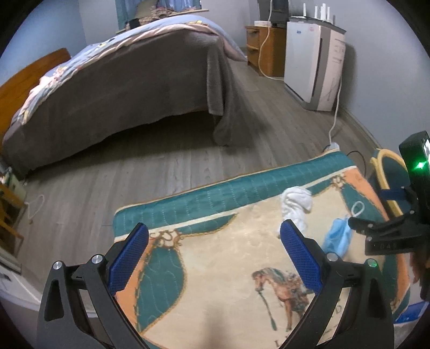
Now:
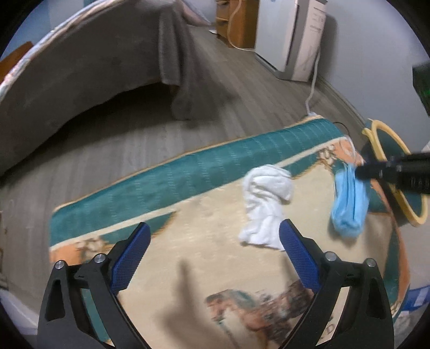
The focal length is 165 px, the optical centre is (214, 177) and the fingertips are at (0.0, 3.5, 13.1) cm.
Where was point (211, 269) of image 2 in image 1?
[257, 253]
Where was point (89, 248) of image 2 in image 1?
[163, 237]
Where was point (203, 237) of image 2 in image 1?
[253, 231]
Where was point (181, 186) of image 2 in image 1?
[240, 198]
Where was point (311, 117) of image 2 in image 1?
[329, 151]
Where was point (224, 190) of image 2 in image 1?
[268, 202]
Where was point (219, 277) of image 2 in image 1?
[262, 259]
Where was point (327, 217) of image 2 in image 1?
[336, 224]
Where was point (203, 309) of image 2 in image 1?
[250, 281]
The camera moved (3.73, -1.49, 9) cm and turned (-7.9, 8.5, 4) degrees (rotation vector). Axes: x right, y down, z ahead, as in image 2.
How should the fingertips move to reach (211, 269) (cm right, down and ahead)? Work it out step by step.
Match in image 1: (257, 253)
Lens distortion: noticeable, but triangulation still works here
Corrected for the turn = (257, 253) rotated by (7.9, -8.5, -4) degrees = (234, 223)
Parallax in y = 223 − 269 = -46 px
Pixels from centre = 223 − 177 = 46 px
Depth = (focal length × move down − pixels from centre × move ahead) / parallax = (165 × (-1.49) − 46 × 9) / (-46) = (-245.85 − 414) / (-46) = -659.85 / (-46) = 14.3 cm
Right of the camera ≈ -0.3 cm
Down from the camera ≈ 8.9 cm
From the fingertips = (right, down, depth) − fingertips = (-0.3, 8.9, 14.3) − (0.0, 3.5, 13.1) = (-0.3, 5.4, 1.2) cm
Between the fingers? no
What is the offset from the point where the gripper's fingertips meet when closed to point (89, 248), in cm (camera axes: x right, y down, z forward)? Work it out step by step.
Match in image 1: (163, 237)
Lens distortion: too large to triangulate
Estimated depth ≈ 13.5 cm
Right of the camera ≈ -14.4 cm
Down from the camera ≈ 8.1 cm
From the fingertips = (right, down, depth) − fingertips = (-14.4, 8.1, 13.5) − (0.0, 3.5, 13.1) = (-14.4, 4.6, 0.4) cm
Between the fingers? no
